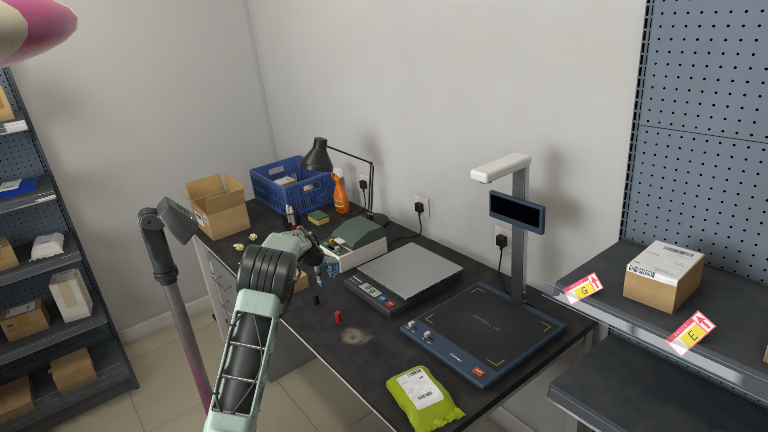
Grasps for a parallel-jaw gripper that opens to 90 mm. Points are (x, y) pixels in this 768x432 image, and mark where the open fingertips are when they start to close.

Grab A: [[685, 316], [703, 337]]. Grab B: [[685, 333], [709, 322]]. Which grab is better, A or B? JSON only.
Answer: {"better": "B", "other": "slips"}

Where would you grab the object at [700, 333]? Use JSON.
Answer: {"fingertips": [[677, 321], [721, 336]]}

